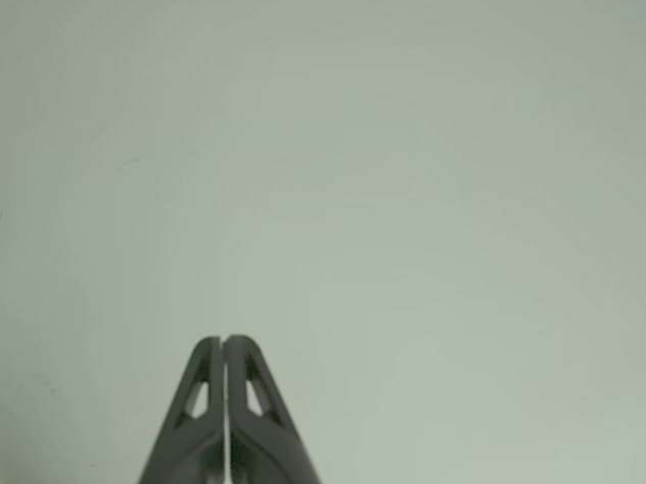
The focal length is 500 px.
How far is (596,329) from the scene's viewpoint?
2.692 feet

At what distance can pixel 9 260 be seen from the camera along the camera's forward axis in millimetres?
621

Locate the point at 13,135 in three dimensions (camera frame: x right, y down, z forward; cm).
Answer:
(-37.3, -13.5, 56.3)

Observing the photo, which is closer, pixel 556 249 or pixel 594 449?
pixel 556 249

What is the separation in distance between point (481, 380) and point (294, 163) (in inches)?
18.44

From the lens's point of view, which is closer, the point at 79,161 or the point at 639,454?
the point at 79,161

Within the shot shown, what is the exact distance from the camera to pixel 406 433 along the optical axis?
85.7 cm

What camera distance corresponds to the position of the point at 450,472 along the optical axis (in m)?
0.910

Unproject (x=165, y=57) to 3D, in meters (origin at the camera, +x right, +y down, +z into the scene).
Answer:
(-0.177, -0.209, 0.566)

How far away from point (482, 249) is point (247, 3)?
1.425 ft

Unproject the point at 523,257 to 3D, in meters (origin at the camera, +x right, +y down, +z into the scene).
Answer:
(0.268, 0.025, 0.751)

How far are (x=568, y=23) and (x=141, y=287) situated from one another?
0.596 m

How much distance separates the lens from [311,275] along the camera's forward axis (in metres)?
0.708

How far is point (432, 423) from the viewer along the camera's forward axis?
0.855m

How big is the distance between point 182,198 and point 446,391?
20.46 inches

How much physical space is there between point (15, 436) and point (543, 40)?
3.120ft

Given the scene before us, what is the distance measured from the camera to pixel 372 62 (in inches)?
24.21

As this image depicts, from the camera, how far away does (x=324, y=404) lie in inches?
31.74

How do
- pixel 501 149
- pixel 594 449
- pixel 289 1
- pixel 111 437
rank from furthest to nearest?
1. pixel 594 449
2. pixel 111 437
3. pixel 501 149
4. pixel 289 1

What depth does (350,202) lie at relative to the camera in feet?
2.219

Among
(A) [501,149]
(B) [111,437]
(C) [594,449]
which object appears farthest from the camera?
(C) [594,449]

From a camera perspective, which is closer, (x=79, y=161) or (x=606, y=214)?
(x=79, y=161)

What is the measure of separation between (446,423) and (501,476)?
0.597 feet
